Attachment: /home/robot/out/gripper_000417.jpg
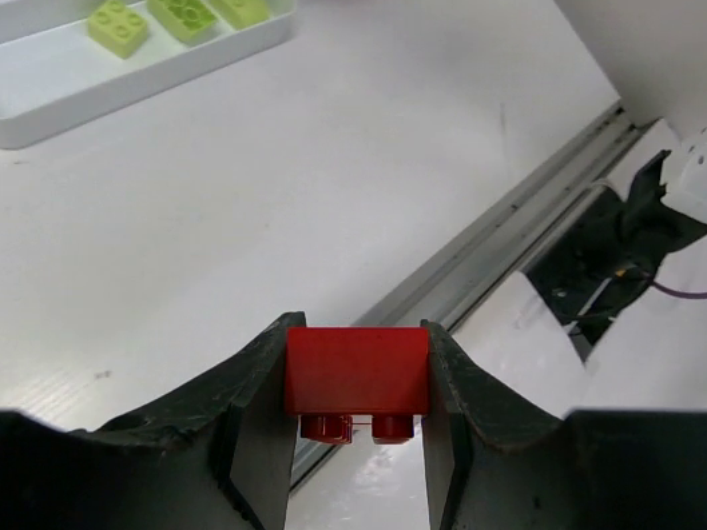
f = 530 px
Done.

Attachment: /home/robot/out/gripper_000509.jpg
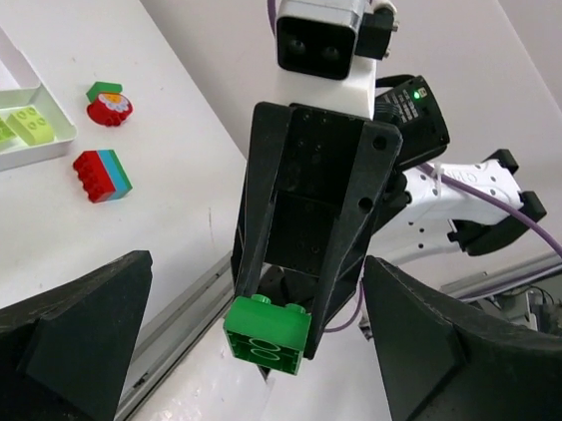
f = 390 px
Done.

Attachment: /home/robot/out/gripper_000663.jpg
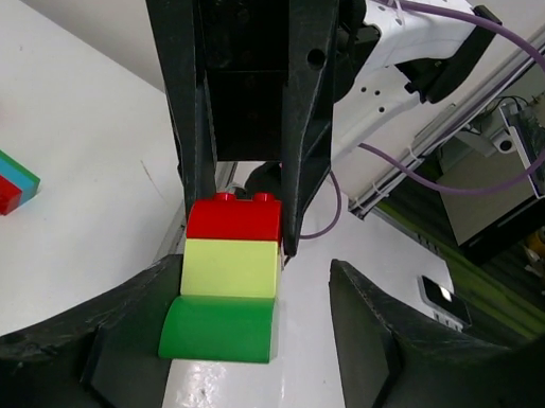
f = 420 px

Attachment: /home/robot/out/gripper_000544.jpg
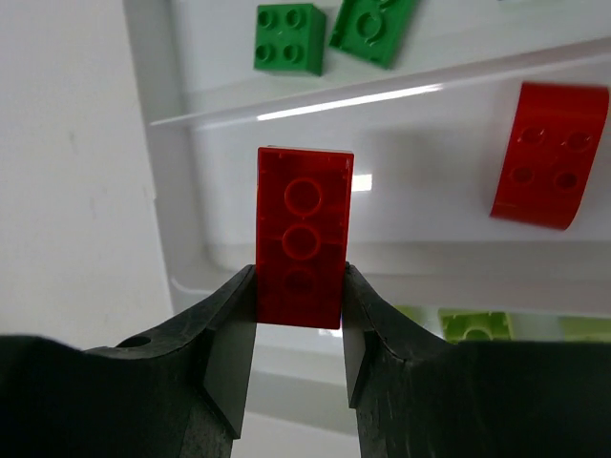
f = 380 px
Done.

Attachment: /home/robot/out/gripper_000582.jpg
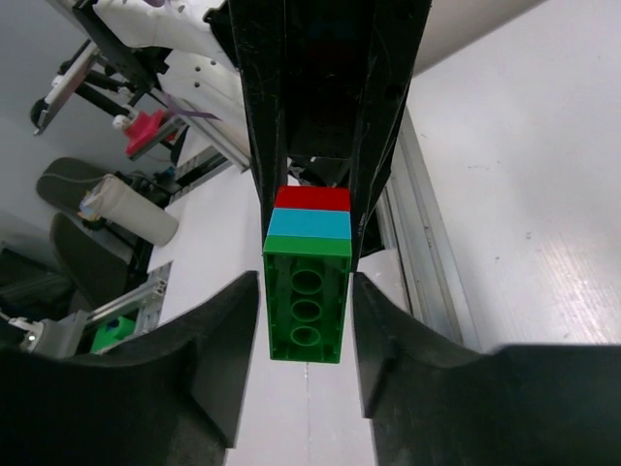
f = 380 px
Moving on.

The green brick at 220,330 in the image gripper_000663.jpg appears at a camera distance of 12 cm.
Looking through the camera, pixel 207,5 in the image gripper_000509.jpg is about 85 cm away.
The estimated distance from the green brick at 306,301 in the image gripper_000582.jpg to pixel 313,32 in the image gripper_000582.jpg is 12 cm.
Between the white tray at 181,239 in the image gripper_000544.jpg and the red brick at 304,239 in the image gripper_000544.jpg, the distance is 14 cm.
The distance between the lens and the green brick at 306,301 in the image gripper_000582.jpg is 15 cm.
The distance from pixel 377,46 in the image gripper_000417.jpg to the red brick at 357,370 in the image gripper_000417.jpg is 50 cm.
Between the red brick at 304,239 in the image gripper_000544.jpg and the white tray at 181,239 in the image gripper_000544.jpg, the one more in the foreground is the red brick.
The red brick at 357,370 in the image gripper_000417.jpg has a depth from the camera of 12 cm.
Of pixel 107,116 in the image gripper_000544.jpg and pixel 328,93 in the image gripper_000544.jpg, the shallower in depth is pixel 328,93 in the image gripper_000544.jpg.
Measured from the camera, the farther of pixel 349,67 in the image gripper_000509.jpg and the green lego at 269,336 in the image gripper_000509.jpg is pixel 349,67 in the image gripper_000509.jpg.
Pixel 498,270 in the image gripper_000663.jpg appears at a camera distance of 408 cm.
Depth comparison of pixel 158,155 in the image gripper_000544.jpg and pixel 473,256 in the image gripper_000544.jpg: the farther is pixel 158,155 in the image gripper_000544.jpg.
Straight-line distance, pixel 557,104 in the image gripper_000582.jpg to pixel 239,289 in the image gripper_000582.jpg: 52 cm.
